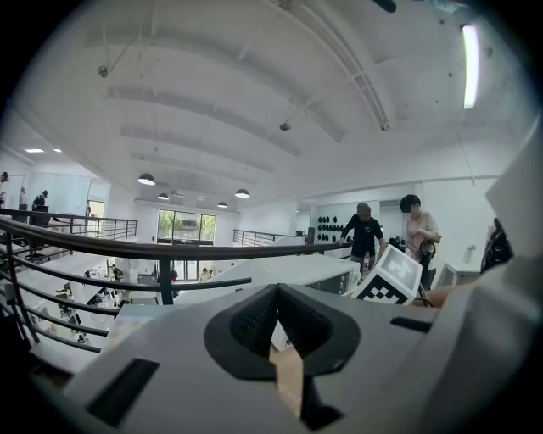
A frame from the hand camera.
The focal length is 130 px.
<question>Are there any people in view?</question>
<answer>Yes, there are people in view.</answer>
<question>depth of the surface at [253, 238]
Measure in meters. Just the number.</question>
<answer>5.47</answer>
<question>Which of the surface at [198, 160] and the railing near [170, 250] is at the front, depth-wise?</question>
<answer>railing near [170, 250]</answer>
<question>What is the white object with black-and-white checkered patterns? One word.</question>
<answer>Box</answer>
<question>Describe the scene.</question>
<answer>A wide-angle view from an upper level shows a bright, white-walled space with a high ceiling, where dark railings overlook a lower floor. Two people stand on the right near a white box with black-and-white patterns on it. Black gripper fingers are in the foreground, with a tan object between them.</answer>
